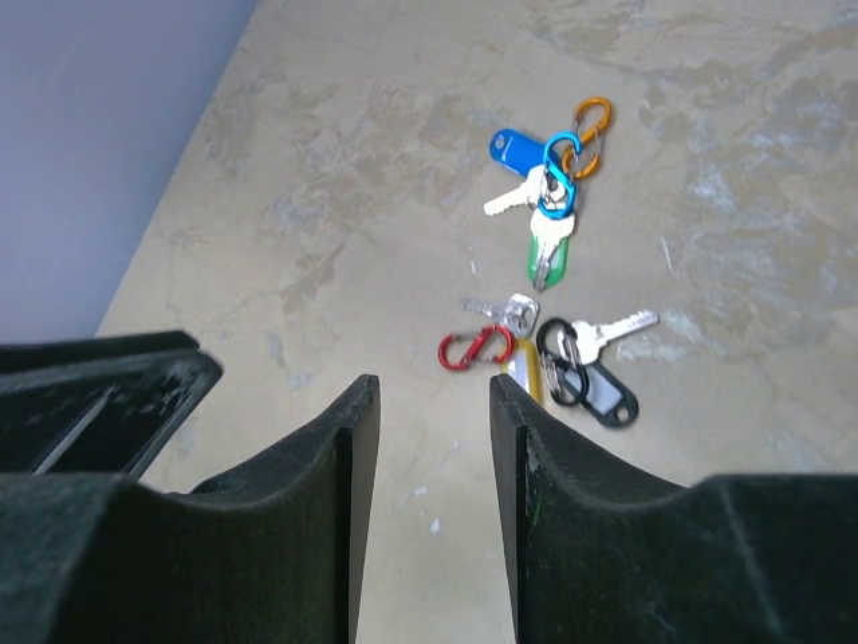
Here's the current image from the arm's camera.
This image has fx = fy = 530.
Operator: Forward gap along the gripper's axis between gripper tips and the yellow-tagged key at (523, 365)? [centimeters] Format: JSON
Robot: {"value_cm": 8.8}
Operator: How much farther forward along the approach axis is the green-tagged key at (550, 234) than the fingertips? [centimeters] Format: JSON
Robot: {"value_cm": 15.4}
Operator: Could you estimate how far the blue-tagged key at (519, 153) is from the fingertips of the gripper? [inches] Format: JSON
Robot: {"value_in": 8.6}
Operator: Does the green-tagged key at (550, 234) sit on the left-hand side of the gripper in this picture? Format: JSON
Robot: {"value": false}
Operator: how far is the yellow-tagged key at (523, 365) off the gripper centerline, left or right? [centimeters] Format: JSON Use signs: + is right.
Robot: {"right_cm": 4.9}
